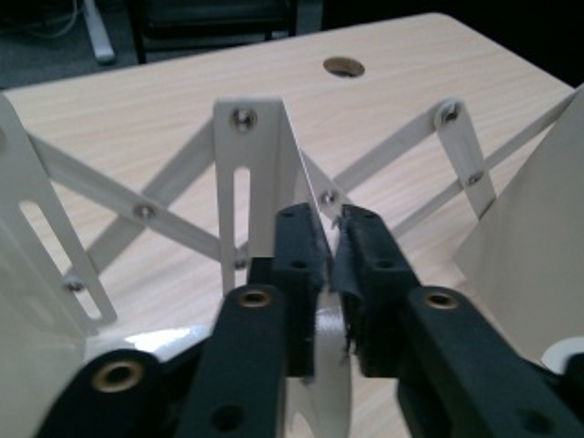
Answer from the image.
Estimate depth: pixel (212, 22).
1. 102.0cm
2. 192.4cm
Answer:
1.
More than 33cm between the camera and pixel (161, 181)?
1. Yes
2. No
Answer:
2.
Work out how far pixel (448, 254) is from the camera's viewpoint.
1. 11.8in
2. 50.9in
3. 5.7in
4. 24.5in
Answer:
1.
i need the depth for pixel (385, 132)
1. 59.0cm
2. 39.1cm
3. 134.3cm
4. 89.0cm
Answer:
2.
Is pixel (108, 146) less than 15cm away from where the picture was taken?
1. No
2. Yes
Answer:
1.
